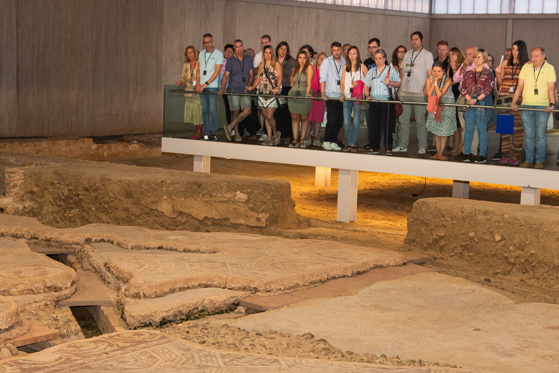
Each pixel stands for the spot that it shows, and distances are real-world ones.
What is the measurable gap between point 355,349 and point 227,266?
203 centimetres

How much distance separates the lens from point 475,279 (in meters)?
8.33

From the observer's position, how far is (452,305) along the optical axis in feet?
21.9

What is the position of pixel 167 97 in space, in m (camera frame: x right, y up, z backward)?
(-1.65, 1.31, -13.64)

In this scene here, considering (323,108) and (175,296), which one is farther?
(323,108)

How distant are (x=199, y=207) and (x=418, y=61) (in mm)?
3421

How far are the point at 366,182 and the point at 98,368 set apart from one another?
11.4 metres

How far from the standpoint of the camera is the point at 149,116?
2057cm

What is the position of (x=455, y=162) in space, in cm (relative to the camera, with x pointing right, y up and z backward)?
(205, 27, -1100)

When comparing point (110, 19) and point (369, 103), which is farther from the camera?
point (110, 19)

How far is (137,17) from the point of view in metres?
19.7

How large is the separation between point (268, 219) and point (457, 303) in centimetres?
383

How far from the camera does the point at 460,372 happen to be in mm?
5088

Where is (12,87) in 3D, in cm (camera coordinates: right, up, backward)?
(-510, 190, -1771)

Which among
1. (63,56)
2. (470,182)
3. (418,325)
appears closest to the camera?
(418,325)

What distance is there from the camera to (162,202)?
406 inches

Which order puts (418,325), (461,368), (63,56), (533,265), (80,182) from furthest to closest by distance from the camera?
(63,56), (80,182), (533,265), (418,325), (461,368)

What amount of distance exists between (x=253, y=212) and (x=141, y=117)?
34.8ft

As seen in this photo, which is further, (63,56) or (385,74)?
(63,56)

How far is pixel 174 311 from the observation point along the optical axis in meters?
6.44

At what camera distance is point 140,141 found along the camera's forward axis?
62.2ft

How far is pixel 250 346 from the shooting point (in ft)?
18.8

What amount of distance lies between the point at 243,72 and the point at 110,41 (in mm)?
7020
